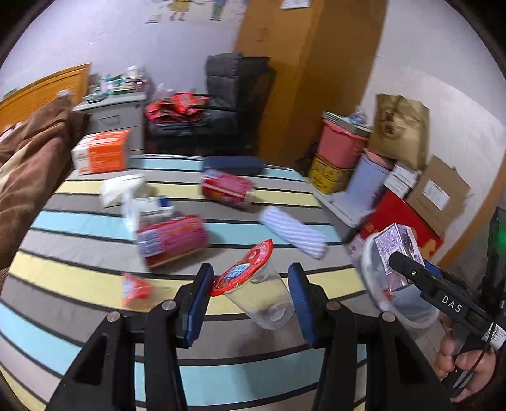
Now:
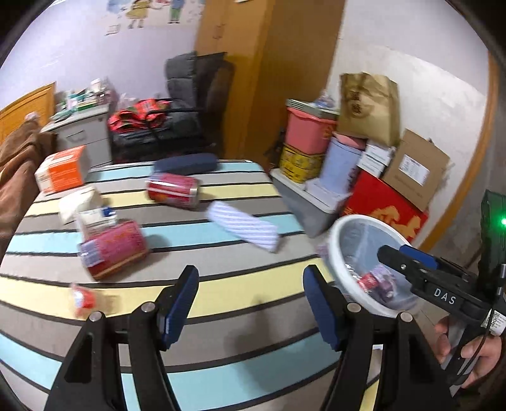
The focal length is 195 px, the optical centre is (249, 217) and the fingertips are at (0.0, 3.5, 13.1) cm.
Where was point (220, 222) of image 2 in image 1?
[272, 225]
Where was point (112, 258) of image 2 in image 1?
[172, 249]
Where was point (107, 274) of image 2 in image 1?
[162, 265]
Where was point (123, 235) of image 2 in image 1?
[187, 228]
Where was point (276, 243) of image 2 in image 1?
[321, 251]
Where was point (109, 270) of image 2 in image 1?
[166, 262]
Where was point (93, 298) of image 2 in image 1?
[147, 288]
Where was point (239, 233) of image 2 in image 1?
[289, 238]
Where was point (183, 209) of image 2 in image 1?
[234, 208]
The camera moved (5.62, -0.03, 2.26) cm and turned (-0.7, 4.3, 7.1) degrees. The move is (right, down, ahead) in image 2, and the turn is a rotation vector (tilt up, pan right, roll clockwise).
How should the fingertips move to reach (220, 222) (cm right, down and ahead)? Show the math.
Match in image 1: (272, 225)
Lens distortion: small
With the camera's turn undone = (272, 225) rotated by (0.7, -4.3, -7.1) degrees = (258, 221)
Parallax in x = 258 - 220 = 38 px
Pixels from centre = 258 - 249 = 9 px
Depth = (focal length * move right - pixels from centre * move ahead) / parallax = (195 * 5.62 - 9 * 2.26) / 38 = (1095.9 - 20.34) / 38 = 1075.56 / 38 = 28.3 cm
Right of the camera ≈ -4.4 cm
Down from the camera ≈ 0.6 cm
From the fingertips = (right, down, depth) - fingertips = (-4.4, 0.6, 28.3) - (0.0, 3.5, 13.1) = (-4.4, -2.9, 15.2) cm
Between the fingers? no
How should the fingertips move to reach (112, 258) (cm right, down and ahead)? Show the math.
Match in image 1: (172, 249)
Lens distortion: too large to triangulate
Depth ≈ 17.0 cm
Right of the camera ≈ -14.9 cm
Down from the camera ≈ 4.4 cm
From the fingertips = (right, down, depth) - fingertips = (-14.9, 4.4, 17.0) - (0.0, 3.5, 13.1) = (-14.9, 0.9, 3.9) cm
Between the fingers? no
